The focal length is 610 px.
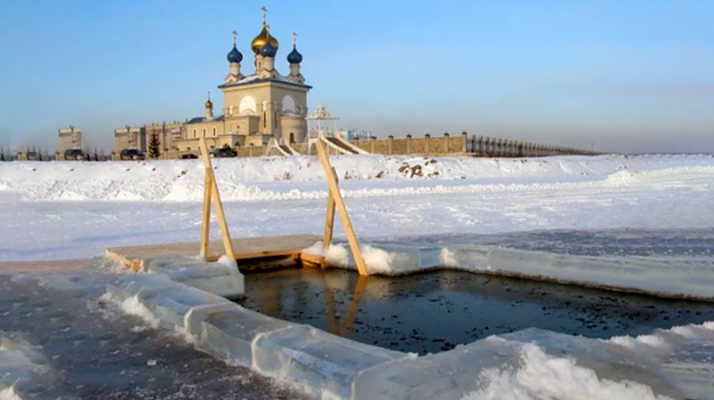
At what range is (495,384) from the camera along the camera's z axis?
114 inches

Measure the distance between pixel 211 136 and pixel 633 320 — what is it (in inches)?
2850

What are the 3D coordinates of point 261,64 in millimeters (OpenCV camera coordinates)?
(-11590, -16351, 73750)

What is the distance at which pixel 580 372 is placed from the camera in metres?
3.06

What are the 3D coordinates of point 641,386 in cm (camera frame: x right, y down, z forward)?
(138, 90, 296)

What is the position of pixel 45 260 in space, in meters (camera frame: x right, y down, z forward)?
(-4.39, 0.84, 8.59)

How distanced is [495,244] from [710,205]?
9.29 metres

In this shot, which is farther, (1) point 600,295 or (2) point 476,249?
(2) point 476,249

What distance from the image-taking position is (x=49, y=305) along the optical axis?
566 centimetres

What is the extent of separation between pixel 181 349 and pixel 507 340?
87.4 inches

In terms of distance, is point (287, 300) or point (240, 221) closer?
point (287, 300)

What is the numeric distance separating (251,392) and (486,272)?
14.6ft

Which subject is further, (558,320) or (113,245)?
(113,245)

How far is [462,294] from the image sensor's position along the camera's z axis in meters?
6.34

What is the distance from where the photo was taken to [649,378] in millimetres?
3039

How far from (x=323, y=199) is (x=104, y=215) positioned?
7.20m

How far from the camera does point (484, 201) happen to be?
58.3 ft

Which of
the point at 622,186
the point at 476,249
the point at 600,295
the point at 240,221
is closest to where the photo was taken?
the point at 600,295

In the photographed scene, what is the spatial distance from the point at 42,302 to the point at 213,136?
2758 inches

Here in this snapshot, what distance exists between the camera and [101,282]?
6.68 metres

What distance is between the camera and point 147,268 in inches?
267

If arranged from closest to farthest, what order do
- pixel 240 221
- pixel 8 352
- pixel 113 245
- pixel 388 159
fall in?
pixel 8 352, pixel 113 245, pixel 240 221, pixel 388 159

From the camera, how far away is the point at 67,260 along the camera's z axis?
8.20 m
